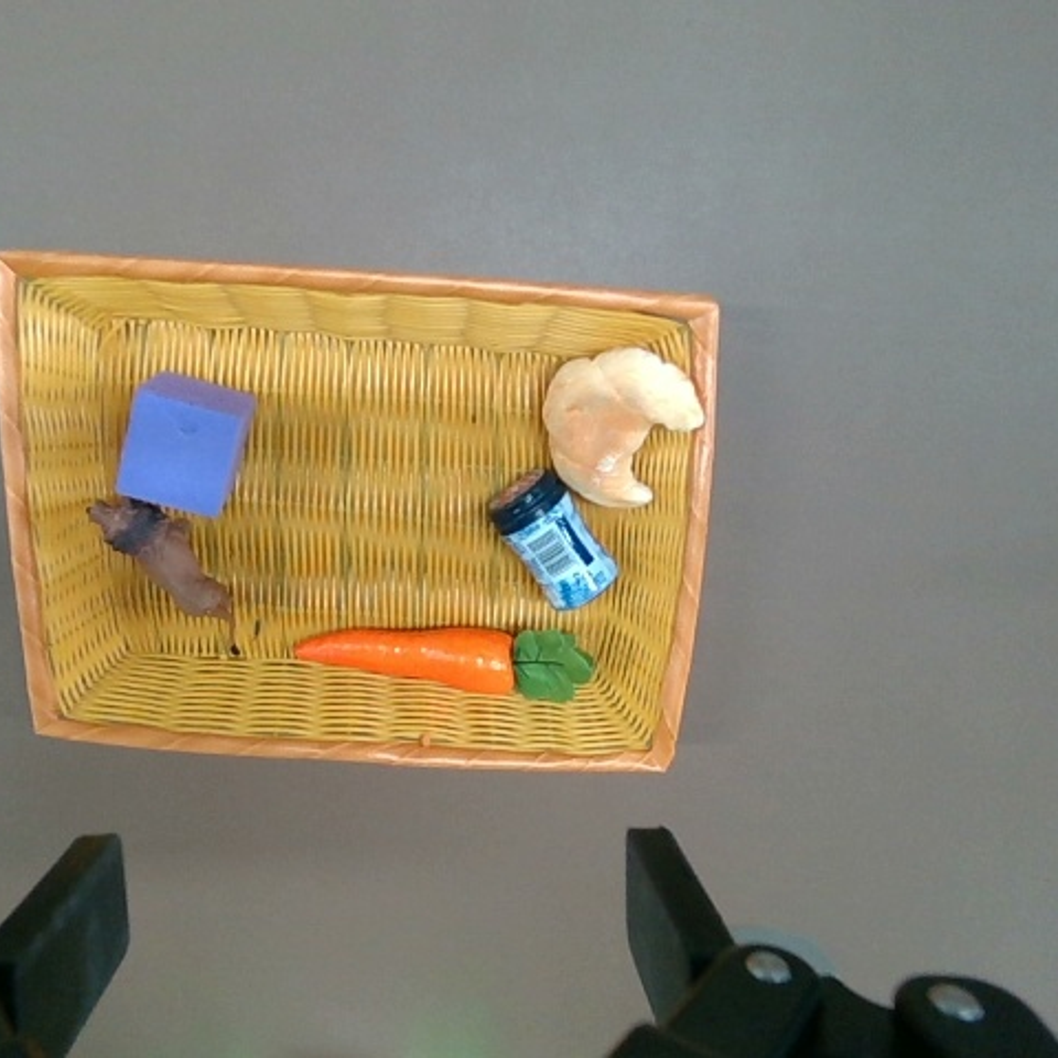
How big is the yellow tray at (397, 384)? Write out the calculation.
Real size ≈ 39.6 cm
Opposite edges: (8, 495), (703, 539)
Apparent size = √((703 − 8)² + (539 − 495)²) = 696 px
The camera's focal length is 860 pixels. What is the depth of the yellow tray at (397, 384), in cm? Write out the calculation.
Depth = focal length × real size / apparent size = 860 × 39.6 / 696 = 48.9 cm
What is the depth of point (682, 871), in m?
0.131
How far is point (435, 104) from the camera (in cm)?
49.2
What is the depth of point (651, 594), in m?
0.526
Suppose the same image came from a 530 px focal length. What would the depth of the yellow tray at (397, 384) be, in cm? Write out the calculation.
Depth = focal length × real size / apparent size = 530 × 39.6 / 696 = 30.2 cm
